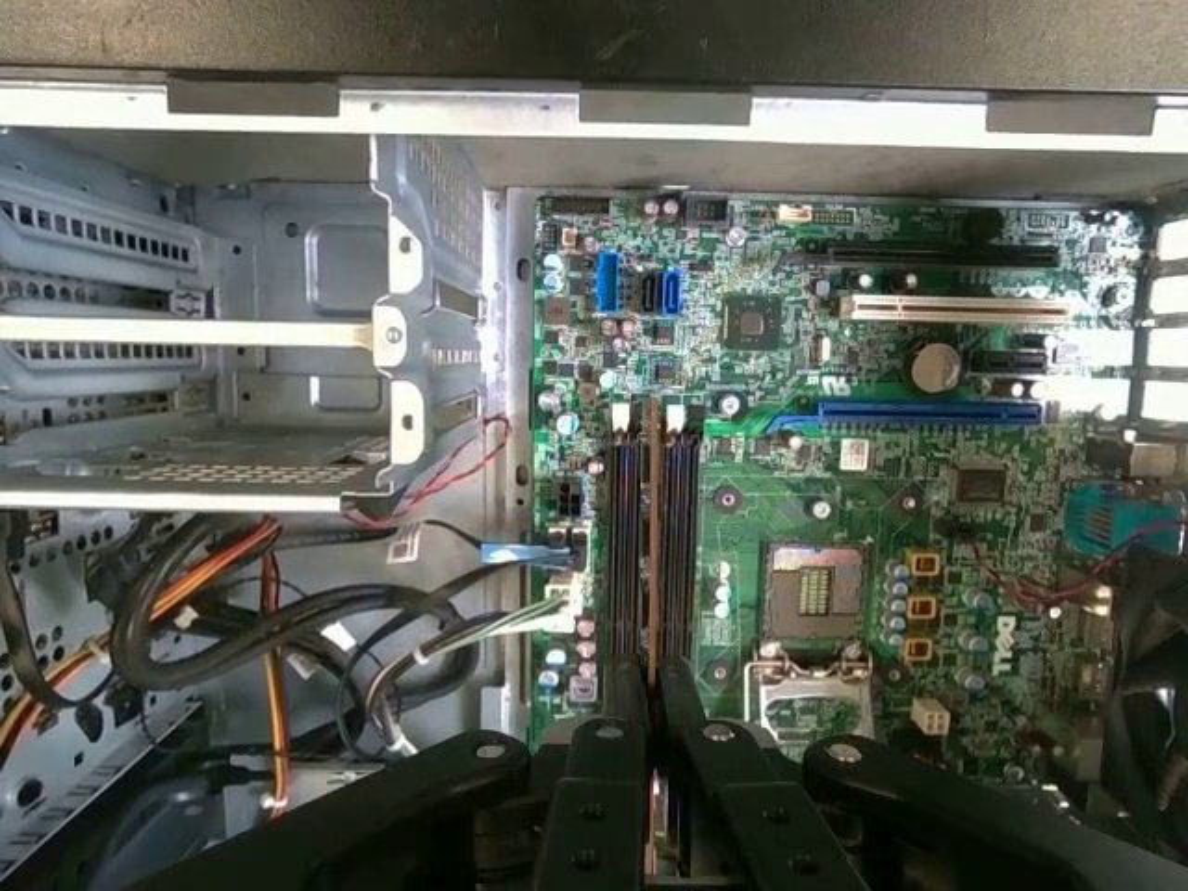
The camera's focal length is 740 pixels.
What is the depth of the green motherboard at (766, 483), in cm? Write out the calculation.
Actual size ≈ 22.7 cm
Edges: (534, 475), (1074, 495)
Apparent size = √((1074 − 534)² + (495 − 475)²) = 540 px
Depth = focal length × actual size / apparent size = 740 × 22.7 / 540 = 31.1 cm
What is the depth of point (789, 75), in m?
0.129
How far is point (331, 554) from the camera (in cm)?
31.5
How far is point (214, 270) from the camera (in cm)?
29.8
